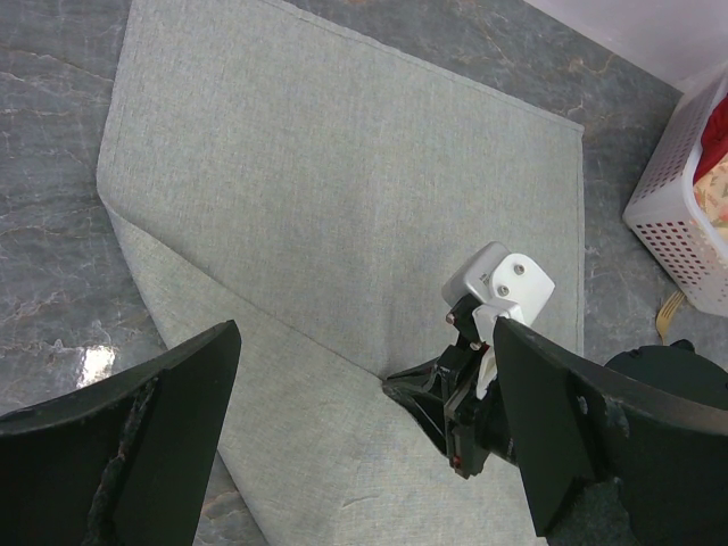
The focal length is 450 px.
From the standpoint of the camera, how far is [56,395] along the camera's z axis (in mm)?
289

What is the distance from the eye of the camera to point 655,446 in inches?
2.57

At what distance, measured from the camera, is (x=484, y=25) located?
51.3 cm

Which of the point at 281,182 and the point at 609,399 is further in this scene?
the point at 281,182

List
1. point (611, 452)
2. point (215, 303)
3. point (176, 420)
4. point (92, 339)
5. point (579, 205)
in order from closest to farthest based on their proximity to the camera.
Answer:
point (611, 452), point (176, 420), point (92, 339), point (215, 303), point (579, 205)

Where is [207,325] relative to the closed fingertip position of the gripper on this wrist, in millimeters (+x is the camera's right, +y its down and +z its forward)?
(-121, 20, 186)

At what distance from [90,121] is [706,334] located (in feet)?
2.483

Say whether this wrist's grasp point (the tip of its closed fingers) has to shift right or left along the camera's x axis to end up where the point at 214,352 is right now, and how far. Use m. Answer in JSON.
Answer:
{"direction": "left", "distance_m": 0.043}

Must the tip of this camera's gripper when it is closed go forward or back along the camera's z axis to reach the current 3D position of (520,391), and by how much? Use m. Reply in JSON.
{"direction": "back", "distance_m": 0.026}

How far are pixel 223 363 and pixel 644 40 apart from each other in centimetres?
72.8

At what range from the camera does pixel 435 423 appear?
32.7 centimetres

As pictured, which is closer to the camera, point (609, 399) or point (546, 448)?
point (609, 399)

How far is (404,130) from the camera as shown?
441 millimetres

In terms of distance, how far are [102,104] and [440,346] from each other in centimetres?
34.2

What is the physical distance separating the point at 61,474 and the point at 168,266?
11.30 inches

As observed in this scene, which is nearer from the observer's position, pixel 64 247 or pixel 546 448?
pixel 546 448

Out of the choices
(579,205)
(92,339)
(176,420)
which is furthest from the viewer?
(579,205)

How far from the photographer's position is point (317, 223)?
0.387 m

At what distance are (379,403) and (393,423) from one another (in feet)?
0.073

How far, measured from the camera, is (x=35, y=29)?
31.6 cm

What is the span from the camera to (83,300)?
0.304 metres

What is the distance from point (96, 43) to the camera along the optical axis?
33.1 cm

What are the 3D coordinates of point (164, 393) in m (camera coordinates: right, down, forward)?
(-0.045, 0.026, 0.096)

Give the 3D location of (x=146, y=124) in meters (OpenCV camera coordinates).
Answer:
(-0.172, -0.115, 0.338)

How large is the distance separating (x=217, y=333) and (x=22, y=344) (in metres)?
0.240

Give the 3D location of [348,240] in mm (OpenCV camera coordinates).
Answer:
(-20, -30, 397)

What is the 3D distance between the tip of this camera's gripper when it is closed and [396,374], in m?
0.233
